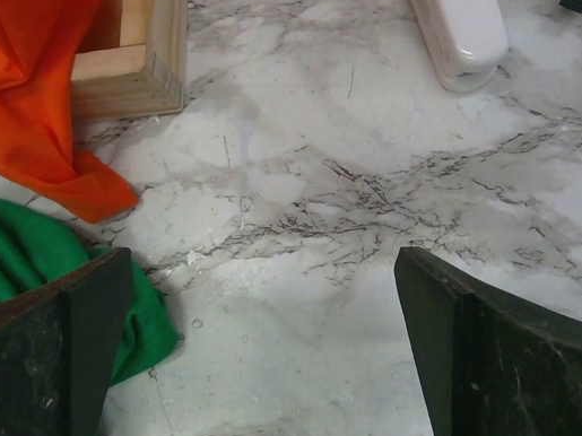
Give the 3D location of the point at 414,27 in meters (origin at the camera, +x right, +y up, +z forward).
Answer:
(0.073, 0.112, 0.257)

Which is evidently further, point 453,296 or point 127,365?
point 127,365

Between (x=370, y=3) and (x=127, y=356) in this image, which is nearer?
(x=127, y=356)

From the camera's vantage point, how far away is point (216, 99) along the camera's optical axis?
0.270 m

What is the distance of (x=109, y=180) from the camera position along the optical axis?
0.262 m

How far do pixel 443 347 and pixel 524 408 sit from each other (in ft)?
0.119

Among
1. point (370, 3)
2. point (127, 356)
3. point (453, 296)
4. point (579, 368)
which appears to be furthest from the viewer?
point (370, 3)

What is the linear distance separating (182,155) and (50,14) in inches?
3.91

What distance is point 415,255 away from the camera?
136 millimetres

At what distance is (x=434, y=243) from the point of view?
236 mm

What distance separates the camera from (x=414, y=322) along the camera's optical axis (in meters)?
0.136

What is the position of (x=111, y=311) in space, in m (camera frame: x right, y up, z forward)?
(-0.052, -0.027, 0.129)

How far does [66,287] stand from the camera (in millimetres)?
104

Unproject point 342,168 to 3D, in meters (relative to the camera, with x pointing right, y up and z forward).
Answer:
(0.029, 0.028, 0.251)

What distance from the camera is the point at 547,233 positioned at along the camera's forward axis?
0.749 feet

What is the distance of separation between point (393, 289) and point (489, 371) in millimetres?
149

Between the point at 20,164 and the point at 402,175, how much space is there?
202mm

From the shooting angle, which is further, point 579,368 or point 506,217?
point 506,217

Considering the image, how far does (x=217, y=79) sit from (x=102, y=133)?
0.268 feet

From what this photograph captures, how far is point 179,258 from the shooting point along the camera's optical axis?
10.13 inches

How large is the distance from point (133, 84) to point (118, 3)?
84mm

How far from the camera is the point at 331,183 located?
0.250 meters

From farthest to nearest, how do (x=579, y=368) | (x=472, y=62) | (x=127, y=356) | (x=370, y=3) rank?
(x=370, y=3), (x=127, y=356), (x=472, y=62), (x=579, y=368)
